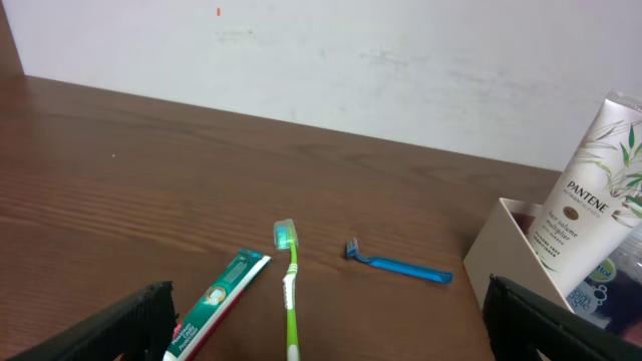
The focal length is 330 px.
1. How far must the fingertips go to be at the green toothbrush at pixel x=292, y=292? Reply in plain English.
20.2cm, roughly.
2. How far is the toothpaste tube at pixel x=216, y=302 from where the fingertips are? Reply in plain English.
That's about 18.7cm.
3. Is the white Pantene tube at pixel x=587, y=202 beyond where the jaws end up after a 6cm advance along their pointing direction? (yes/no)
Yes.
4. Sideways, where's the blue razor at pixel x=401, y=265 compared to the fingertips? Reply in plain English.
Approximately 8.1cm to the right.
5. gripper to the white Pantene tube at pixel x=587, y=202: go left or go right? Reply in plain English.
Right.
6. tcp to the blue razor at pixel x=401, y=265 along the approach axis, how far
Reply in plain English.
The blue razor at pixel x=401, y=265 is 19.2cm ahead.
